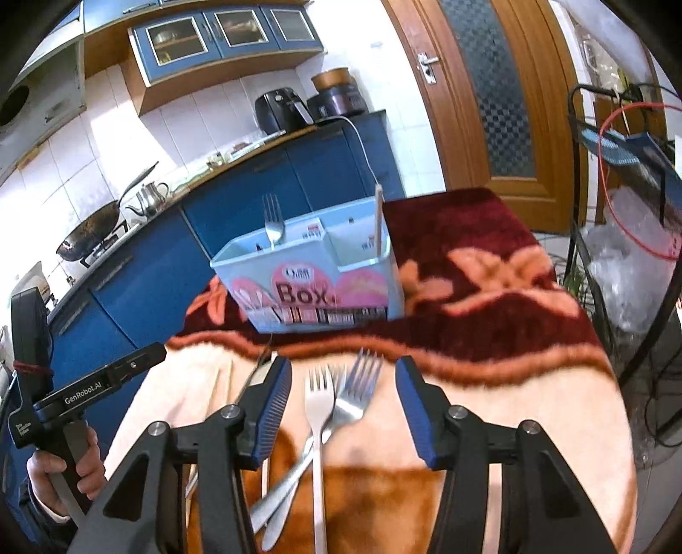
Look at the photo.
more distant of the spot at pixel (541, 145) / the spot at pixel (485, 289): The spot at pixel (541, 145).
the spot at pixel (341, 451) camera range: 6.6 inches.
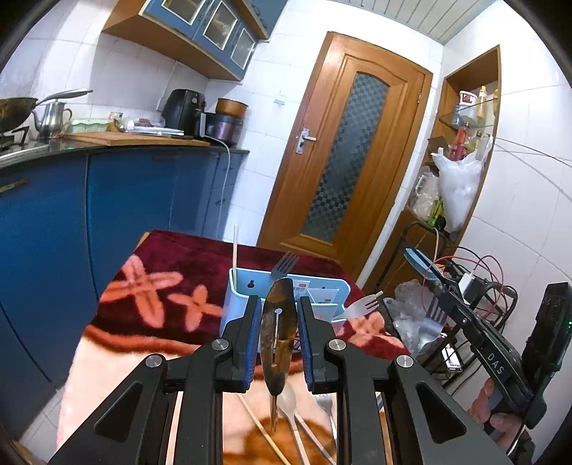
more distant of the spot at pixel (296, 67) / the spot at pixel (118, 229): The spot at pixel (296, 67).
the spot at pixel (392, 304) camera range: 24.2 inches.
